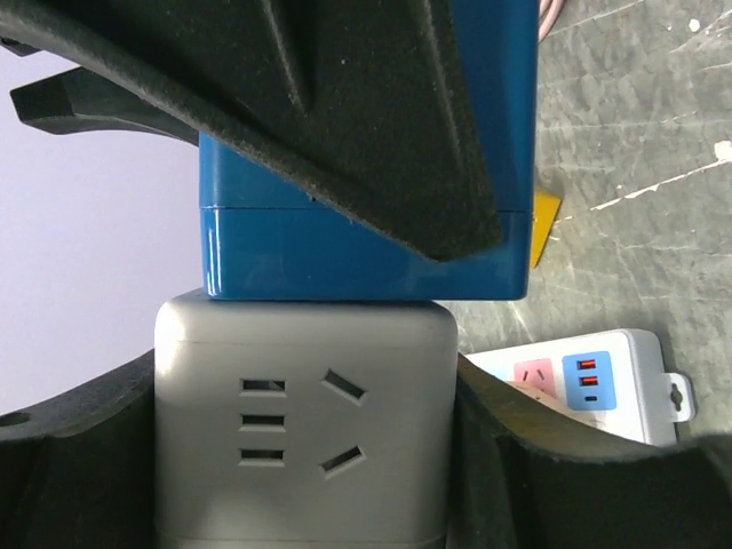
Please identify which of point x=77, y=72 and point x=380, y=309 is nearest the camera. Answer: point x=380, y=309
Range to point x=15, y=381, in mm? No need to be exact. Answer: approximately 583 mm
How far is point x=542, y=156 from where the picture was taken, in mm? No need to be exact. Answer: approximately 399 mm
